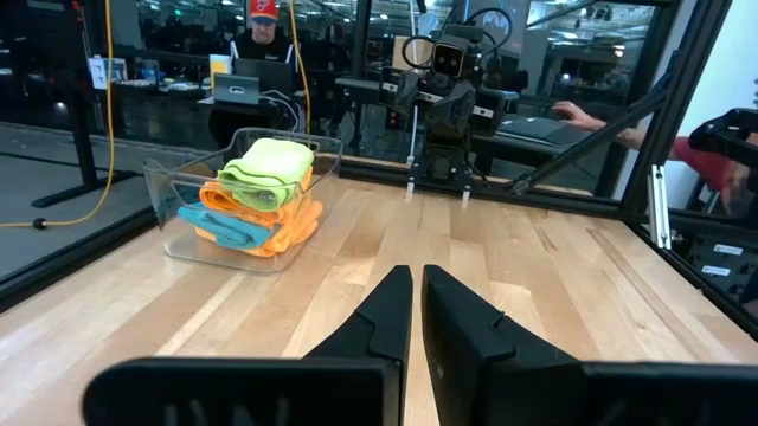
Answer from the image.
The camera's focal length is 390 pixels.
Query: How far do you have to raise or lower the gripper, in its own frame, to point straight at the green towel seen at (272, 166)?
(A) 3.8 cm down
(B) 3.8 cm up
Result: A
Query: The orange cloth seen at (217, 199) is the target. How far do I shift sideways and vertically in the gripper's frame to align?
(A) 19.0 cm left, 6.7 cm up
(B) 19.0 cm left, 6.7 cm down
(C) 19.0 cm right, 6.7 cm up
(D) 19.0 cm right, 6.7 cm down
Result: B
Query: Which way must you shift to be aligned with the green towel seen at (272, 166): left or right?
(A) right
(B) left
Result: B
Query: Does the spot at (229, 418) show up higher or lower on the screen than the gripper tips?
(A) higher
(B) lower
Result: B
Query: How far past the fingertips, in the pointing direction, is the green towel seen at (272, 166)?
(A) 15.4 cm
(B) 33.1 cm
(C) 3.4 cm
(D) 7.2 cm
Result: B
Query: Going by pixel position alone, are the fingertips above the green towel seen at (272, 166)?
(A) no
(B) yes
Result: A
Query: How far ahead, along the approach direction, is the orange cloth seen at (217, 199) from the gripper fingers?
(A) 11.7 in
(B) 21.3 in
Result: A
